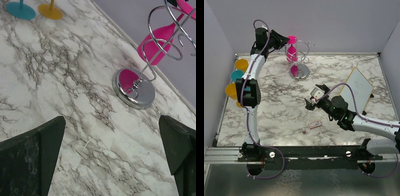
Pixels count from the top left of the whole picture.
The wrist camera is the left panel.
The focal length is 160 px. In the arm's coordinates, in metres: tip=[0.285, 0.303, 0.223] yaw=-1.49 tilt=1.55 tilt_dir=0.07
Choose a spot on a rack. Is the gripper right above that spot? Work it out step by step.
Rack: pixel (134, 87)
Spot straight below the gripper: (64, 172)
Error right in the image ≈ 0.153 m
Error up in the image ≈ 0.244 m
Image right, in the arm's axes = (cos(yaw), sin(yaw)) = (cos(-1.49), sin(-1.49)) = (0.081, -0.997)
Image up, in the arm's axes = (-sin(yaw), cos(yaw)) = (0.997, 0.081)
Move = error right · image right + error up · image up = 0.153 · (0.081, -0.997) + 0.244 · (0.997, 0.081) = (0.256, -0.133) m
Goal = tip + move = (0.285, 0.303) + (0.256, -0.133) = (0.541, 0.170) m
Length of the move = √(0.256² + (-0.133)²) = 0.288 m
Lined up (within 0.02 m)? 0.288 ≥ 0.02, so no
